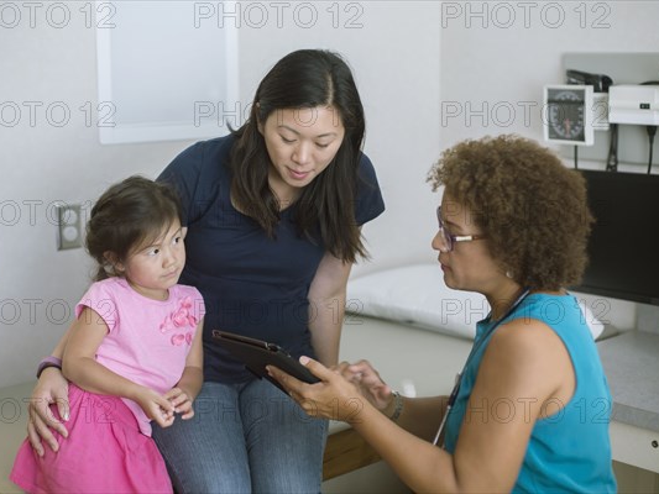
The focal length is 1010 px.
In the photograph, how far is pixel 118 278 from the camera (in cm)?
183

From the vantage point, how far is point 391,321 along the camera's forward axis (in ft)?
9.38

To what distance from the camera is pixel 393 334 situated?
274 centimetres

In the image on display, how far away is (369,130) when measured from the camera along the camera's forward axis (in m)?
2.97

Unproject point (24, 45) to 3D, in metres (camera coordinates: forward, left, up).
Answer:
(2.24, 0.68, 0.45)

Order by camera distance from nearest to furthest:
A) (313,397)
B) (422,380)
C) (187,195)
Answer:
1. (313,397)
2. (187,195)
3. (422,380)

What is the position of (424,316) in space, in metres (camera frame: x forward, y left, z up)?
(2.74, -0.26, -0.19)

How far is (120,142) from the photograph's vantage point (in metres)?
2.42

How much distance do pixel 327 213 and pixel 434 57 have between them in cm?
128

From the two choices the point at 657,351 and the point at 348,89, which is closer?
the point at 348,89

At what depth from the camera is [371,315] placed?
114 inches

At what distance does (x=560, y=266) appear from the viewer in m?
1.52

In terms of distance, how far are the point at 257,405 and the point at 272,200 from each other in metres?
0.40

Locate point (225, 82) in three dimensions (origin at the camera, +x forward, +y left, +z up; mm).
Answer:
(2606, 270, 428)

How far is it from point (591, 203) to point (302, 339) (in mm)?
922

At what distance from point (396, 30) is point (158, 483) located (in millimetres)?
1726

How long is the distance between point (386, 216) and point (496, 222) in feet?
5.13

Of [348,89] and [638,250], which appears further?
[638,250]

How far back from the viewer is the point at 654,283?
2482mm

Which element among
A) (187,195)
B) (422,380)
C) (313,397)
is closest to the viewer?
(313,397)

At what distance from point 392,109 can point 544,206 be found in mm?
1572

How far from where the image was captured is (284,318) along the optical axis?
2.03m

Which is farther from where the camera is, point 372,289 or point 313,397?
point 372,289
